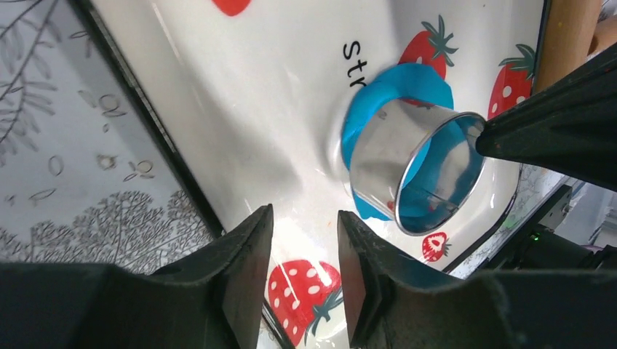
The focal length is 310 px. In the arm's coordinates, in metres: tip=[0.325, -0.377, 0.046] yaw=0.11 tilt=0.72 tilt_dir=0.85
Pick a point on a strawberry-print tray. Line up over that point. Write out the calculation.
Strawberry-print tray: pixel (251, 69)
Spot straight below the gripper: (278, 194)
Error right in the image: about -0.012 m
Error up in the image: about 0.066 m
Image right, in the arm's axes = (cos(yaw), sin(yaw)) = (cos(0.11), sin(0.11)) = (0.994, 0.110)
Image up, in the arm's axes = (-sin(yaw), cos(yaw)) = (-0.110, 0.994)
Move = error right * image right + error up * image up = -0.012 * (0.994, 0.110) + 0.066 * (-0.110, 0.994) = (-0.019, 0.064) m
Goal = tip + move = (0.325, -0.377) + (-0.019, 0.064) = (0.306, -0.313) m
Length of the move = sqrt((-0.019)^2 + 0.064^2) = 0.067 m
Lined up to begin with (within 0.02 m)? 0.067 >= 0.02, so no
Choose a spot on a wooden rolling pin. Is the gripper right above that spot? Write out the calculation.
Wooden rolling pin: pixel (570, 57)
Spot straight below the gripper: (278, 194)
Error right in the image: about 0.255 m
Error up in the image: about 0.067 m
Image right, in the arm's axes = (cos(yaw), sin(yaw)) = (cos(0.11), sin(0.11)) = (0.994, 0.110)
Image up, in the arm's axes = (-sin(yaw), cos(yaw)) = (-0.110, 0.994)
Move = error right * image right + error up * image up = 0.255 * (0.994, 0.110) + 0.067 * (-0.110, 0.994) = (0.246, 0.095) m
Goal = tip + move = (0.325, -0.377) + (0.246, 0.095) = (0.571, -0.282) m
Length of the move = sqrt(0.246^2 + 0.095^2) = 0.264 m
Lined up (within 0.02 m)? 0.264 >= 0.02, so no
